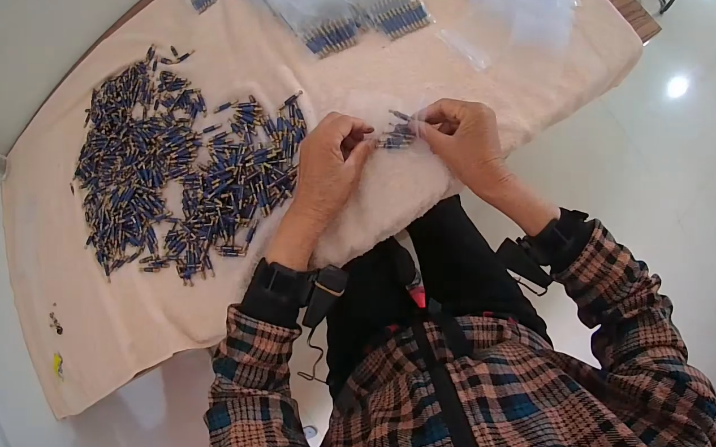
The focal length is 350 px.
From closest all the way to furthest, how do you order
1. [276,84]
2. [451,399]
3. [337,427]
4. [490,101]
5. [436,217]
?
[451,399] → [337,427] → [490,101] → [276,84] → [436,217]

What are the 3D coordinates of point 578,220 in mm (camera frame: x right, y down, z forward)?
(225, 2, 306)

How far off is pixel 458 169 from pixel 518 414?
23.8 cm

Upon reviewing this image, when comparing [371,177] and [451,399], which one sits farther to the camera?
[371,177]

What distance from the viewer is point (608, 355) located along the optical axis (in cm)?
25.4

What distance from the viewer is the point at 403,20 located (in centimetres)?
40.6

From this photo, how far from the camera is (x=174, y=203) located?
434 millimetres

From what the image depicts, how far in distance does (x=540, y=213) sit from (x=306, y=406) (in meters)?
1.196

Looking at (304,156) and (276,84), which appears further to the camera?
(276,84)

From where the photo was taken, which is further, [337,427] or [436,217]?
[436,217]

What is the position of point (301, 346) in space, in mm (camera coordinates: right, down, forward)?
(-251, 554, 1474)

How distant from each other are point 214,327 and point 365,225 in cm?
23.5

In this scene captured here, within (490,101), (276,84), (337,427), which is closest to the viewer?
(337,427)

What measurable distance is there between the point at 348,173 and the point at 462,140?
121mm

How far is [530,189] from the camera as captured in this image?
1.098 metres

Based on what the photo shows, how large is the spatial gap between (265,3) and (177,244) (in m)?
0.370

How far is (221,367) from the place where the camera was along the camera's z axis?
0.320 meters

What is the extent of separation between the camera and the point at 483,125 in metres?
0.320

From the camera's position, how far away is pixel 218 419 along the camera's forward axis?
28.8 centimetres

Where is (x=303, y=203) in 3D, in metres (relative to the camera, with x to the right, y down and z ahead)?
(-0.055, -0.020, 0.349)

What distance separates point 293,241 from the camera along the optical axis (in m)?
0.344

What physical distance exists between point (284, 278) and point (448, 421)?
0.680ft

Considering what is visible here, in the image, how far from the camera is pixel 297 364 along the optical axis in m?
1.408
